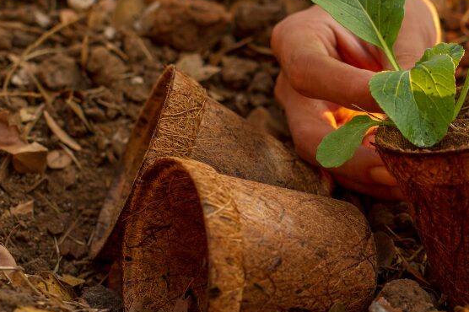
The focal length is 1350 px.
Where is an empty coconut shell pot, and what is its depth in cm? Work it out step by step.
Position in the image: (234, 260)
Opposite edges: (124, 263), (374, 255)
Size in the image = √((374 − 124)² + (263 − 255)²) = 250 px
Physical size ≈ 9.9 cm
Distance from the camera = focal length × physical size / size in the image = 1350 × 9.9 / 250 = 53.5 cm
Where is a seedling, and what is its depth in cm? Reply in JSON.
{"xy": [435, 67], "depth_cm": 50.2}
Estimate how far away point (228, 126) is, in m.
0.584
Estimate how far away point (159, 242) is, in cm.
56.0
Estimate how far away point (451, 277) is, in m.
0.545
